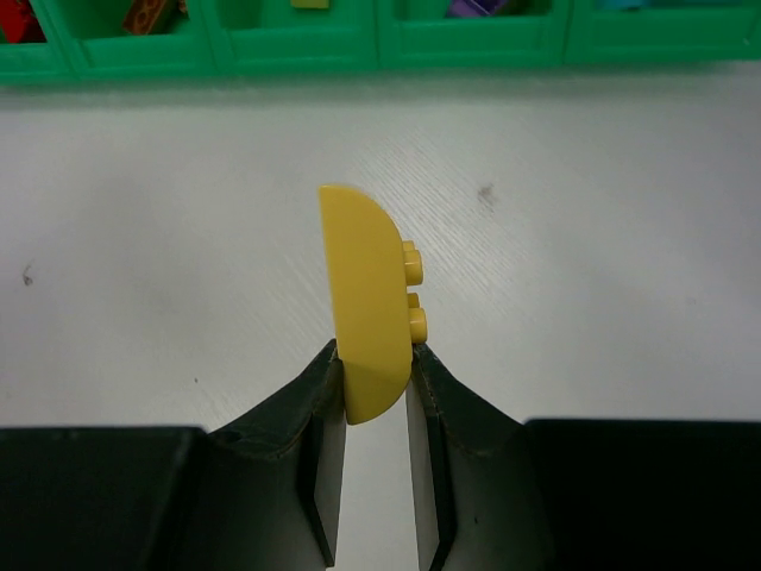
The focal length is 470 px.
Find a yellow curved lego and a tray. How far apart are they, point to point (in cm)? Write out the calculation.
Yellow curved lego: pixel (369, 303), depth ≈ 11.9 cm
Tray: pixel (308, 54), depth ≈ 32.5 cm
Offset in the image plane ≈ 17.1 cm
Depth offset = 32.5 - 11.9 = 20.6 cm
Straight-line distance = sqrt(offset in the image plane^2 + depth offset^2) = sqrt(17.1^2 + 20.6^2) = 26.8 cm
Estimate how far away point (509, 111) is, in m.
0.329
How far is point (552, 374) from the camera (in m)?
0.285
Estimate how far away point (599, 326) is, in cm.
28.7
